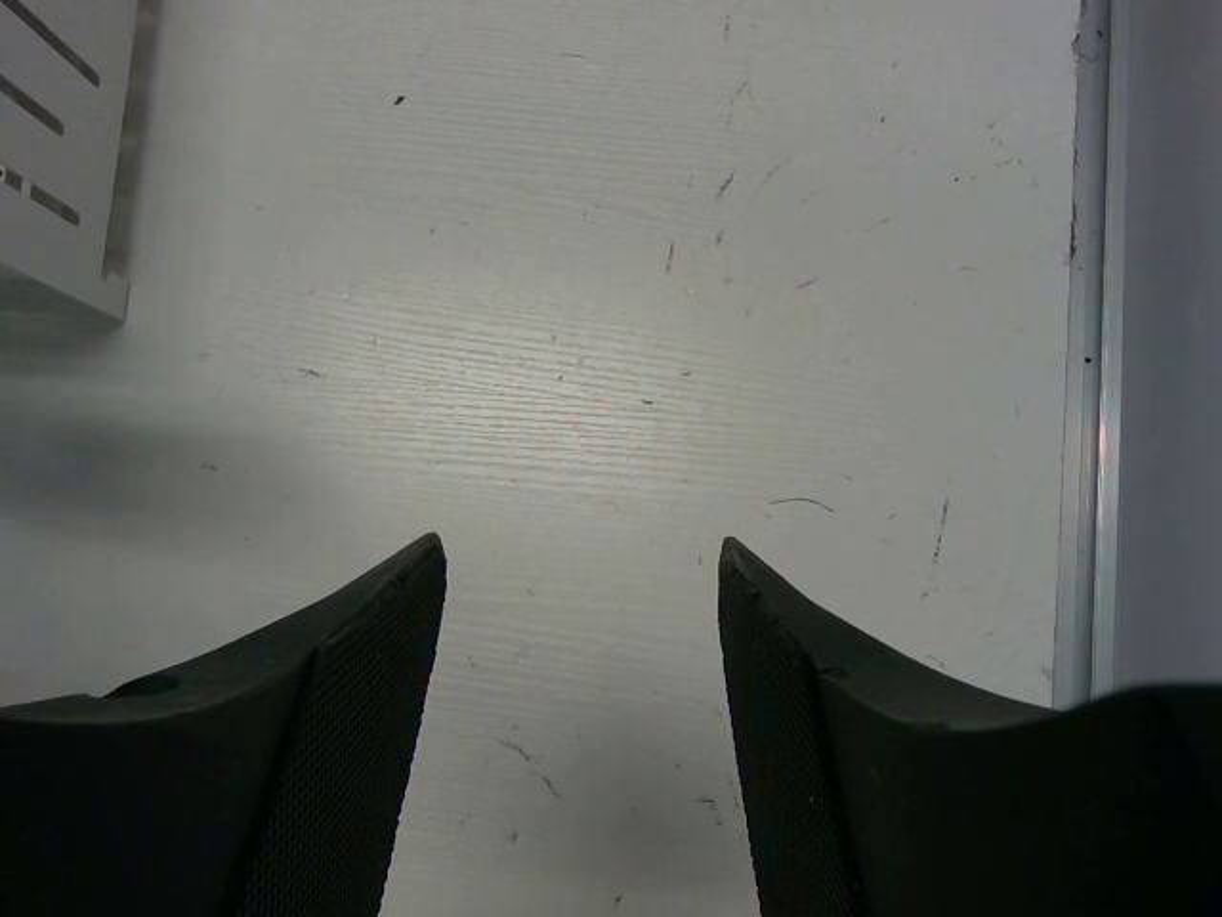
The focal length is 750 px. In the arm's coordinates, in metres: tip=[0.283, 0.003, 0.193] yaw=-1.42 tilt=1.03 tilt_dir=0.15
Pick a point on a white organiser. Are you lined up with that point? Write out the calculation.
White organiser: pixel (65, 48)
Going straight down, the gripper lands at: (595, 566)
Gap right in the picture: about -0.215 m
Gap up in the picture: about 0.203 m
Picture right, in the arm's axes = (cos(yaw), sin(yaw)) = (cos(-1.42), sin(-1.42)) = (0.150, -0.989)
Picture up, in the arm's axes = (-sin(yaw), cos(yaw)) = (0.989, 0.150)
Move = gap right * picture right + gap up * picture up = -0.215 * (0.150, -0.989) + 0.203 * (0.989, 0.150) = (0.169, 0.243) m
Target = tip + move = (0.283, 0.003) + (0.169, 0.243) = (0.452, 0.246) m
Distance to move = sqrt(0.169^2 + 0.243^2) = 0.296 m
Lined up (within 0.02 m)? 0.296 >= 0.02, so no
